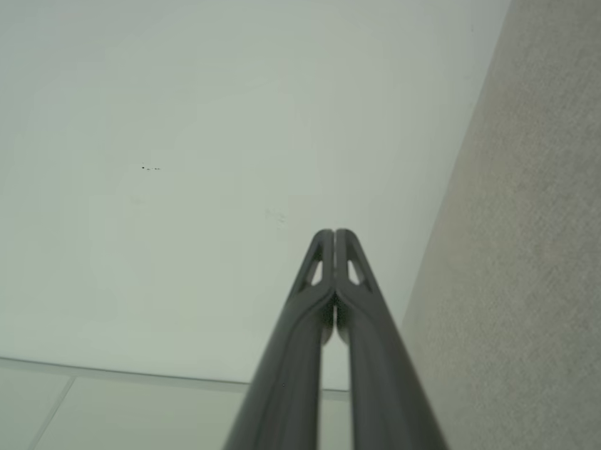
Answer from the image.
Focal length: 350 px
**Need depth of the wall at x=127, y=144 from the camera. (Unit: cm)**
roughly 66.3cm

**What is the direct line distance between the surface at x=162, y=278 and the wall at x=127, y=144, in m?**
roughly 0.332m

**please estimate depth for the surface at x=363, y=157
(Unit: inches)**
roughly 24.1in

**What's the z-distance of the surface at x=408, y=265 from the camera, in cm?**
roughly 75.0cm

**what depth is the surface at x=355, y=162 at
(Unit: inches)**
roughly 24.4in

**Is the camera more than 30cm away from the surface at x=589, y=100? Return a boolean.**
false

